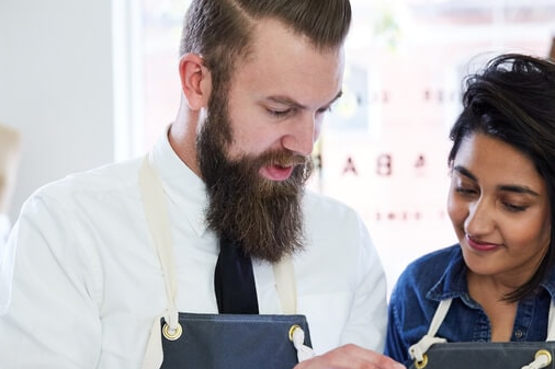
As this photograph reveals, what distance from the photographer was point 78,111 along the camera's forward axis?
323 centimetres

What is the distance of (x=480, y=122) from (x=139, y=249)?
65cm

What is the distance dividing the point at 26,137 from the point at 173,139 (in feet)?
5.19

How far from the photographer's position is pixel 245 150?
5.46 feet

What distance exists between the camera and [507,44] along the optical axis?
3.38 metres

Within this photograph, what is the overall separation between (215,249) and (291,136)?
246 mm

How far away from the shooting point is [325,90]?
1651mm

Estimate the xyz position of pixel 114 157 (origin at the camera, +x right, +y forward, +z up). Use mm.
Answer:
(-512, 3208, 86)

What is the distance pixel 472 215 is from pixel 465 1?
5.89 feet

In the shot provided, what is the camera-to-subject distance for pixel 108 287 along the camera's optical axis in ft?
5.37

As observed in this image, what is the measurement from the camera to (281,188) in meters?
1.73

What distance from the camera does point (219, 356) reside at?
5.30 ft

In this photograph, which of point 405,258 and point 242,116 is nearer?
point 242,116

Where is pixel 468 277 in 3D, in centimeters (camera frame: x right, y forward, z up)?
(36, 190, -18)

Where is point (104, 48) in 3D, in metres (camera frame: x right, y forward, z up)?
(-0.54, 3.22, 0.43)

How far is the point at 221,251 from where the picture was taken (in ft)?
5.65

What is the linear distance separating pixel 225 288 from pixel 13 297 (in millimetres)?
347

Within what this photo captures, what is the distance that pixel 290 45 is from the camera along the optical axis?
163cm

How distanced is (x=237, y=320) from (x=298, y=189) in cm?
28

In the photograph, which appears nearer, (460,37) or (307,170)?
(307,170)

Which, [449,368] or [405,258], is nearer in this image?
[449,368]
